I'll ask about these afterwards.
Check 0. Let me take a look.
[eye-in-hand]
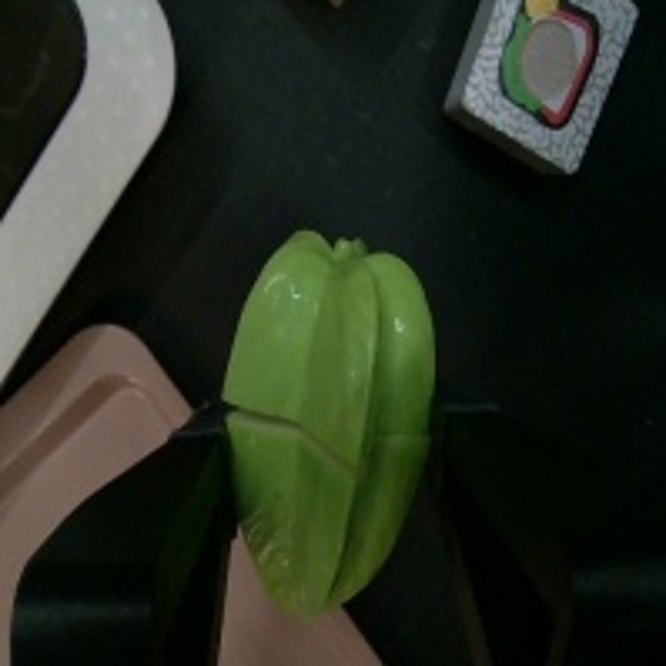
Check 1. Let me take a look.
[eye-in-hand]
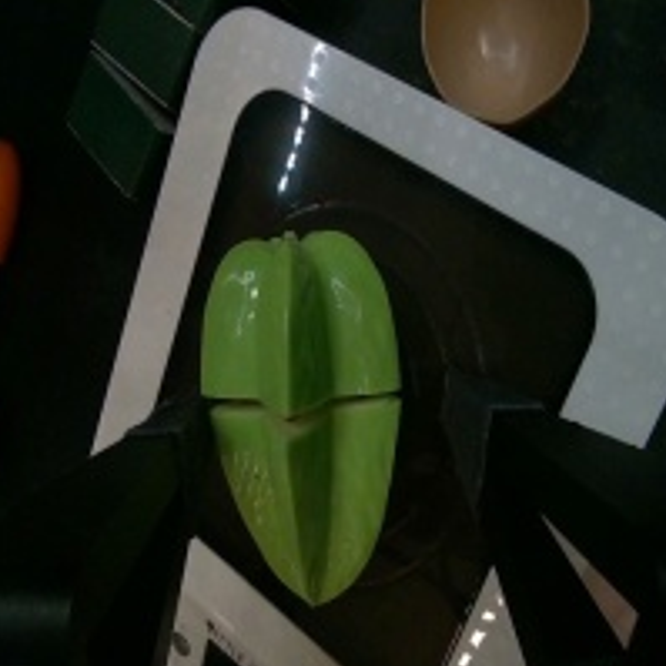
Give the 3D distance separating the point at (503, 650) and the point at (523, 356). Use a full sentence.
The direct distance between the point at (503, 650) and the point at (523, 356) works out to 7.2 centimetres.
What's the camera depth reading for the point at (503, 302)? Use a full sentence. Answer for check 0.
Along the camera's viewing axis, the point at (503, 302) is 17.1 centimetres out.
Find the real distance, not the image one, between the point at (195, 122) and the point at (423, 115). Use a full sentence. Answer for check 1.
Between the point at (195, 122) and the point at (423, 115), the distance is 8.7 centimetres.
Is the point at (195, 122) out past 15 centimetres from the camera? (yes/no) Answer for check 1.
Yes
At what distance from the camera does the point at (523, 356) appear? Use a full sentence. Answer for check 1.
The point at (523, 356) sits 17.1 centimetres from the camera.
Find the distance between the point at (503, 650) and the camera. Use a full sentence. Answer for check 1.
From the lens, the point at (503, 650) is about 17.1 centimetres away.
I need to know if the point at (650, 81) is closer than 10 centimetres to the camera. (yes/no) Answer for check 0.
No
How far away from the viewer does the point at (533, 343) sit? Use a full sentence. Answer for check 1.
Measured from the camera, the point at (533, 343) is 17.0 centimetres away.
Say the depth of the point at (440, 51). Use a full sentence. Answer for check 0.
The depth at the point at (440, 51) is 16.2 centimetres.
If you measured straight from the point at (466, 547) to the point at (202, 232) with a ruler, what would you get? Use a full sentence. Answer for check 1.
Going straight from the point at (466, 547) to the point at (202, 232) covers 13.0 centimetres.
